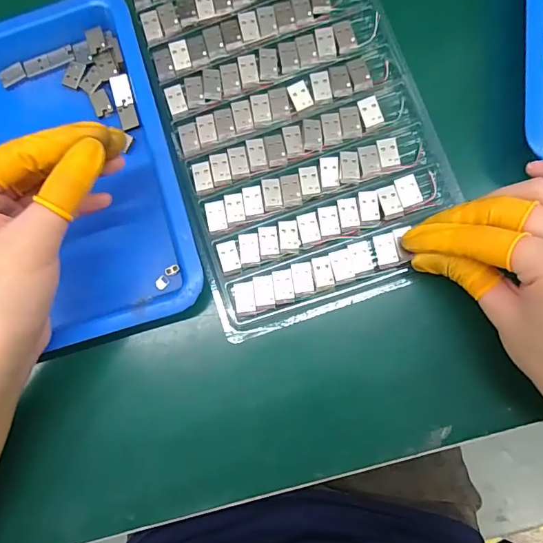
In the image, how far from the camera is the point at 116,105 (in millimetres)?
281

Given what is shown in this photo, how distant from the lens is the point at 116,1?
0.896 ft

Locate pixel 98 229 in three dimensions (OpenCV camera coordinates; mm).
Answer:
(-111, -27, 264)

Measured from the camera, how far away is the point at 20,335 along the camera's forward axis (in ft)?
0.635

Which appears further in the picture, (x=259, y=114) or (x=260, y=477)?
(x=259, y=114)

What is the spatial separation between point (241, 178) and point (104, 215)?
0.091 metres

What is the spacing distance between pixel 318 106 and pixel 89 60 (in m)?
0.157

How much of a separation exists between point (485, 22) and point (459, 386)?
22.4 cm

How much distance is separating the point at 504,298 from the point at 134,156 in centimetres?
23.4

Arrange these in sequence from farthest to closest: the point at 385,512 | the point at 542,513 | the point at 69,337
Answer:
the point at 542,513
the point at 385,512
the point at 69,337

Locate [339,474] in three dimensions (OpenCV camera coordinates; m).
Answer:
(0.040, 0.121, 0.251)

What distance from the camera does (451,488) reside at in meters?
0.424

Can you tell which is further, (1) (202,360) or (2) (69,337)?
(1) (202,360)

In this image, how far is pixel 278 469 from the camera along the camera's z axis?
0.251 metres

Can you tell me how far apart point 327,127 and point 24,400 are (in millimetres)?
270

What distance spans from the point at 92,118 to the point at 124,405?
19.1cm

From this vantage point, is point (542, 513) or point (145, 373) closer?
point (145, 373)

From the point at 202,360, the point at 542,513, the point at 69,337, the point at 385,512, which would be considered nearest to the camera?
the point at 69,337

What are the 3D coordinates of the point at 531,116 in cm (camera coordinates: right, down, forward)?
(14.6, -8.7, 25.9)

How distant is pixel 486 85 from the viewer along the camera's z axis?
27.6 centimetres

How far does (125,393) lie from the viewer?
26.2 cm

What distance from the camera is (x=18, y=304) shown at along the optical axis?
0.188 m

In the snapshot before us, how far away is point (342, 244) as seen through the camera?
0.265 m
